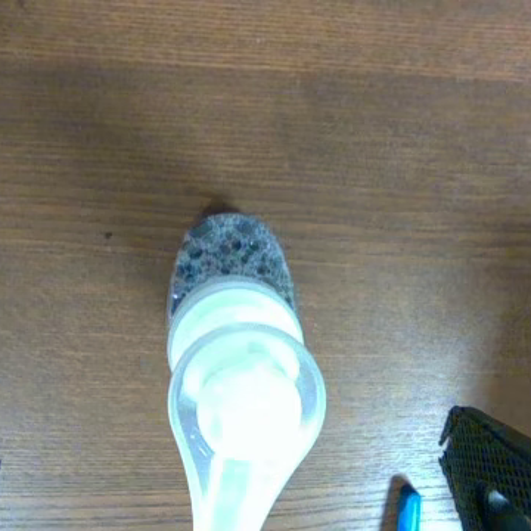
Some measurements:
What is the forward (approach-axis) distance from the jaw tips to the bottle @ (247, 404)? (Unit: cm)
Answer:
0.9 centimeters.
